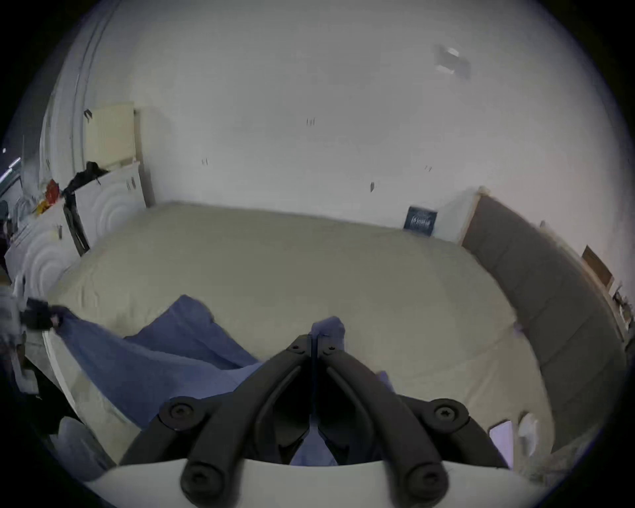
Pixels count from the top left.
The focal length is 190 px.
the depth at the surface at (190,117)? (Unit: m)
0.771
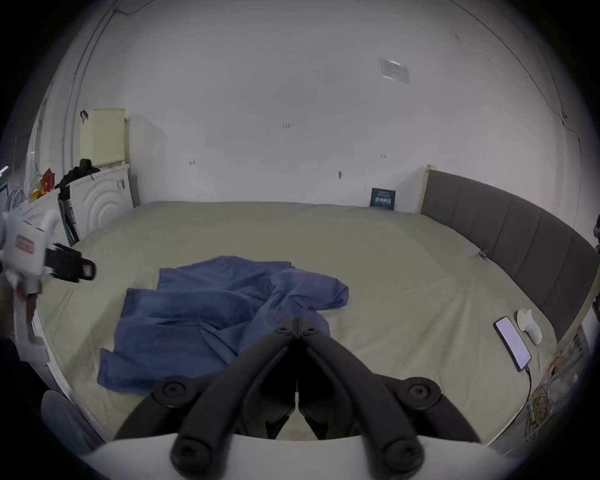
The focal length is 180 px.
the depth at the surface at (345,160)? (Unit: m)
0.976
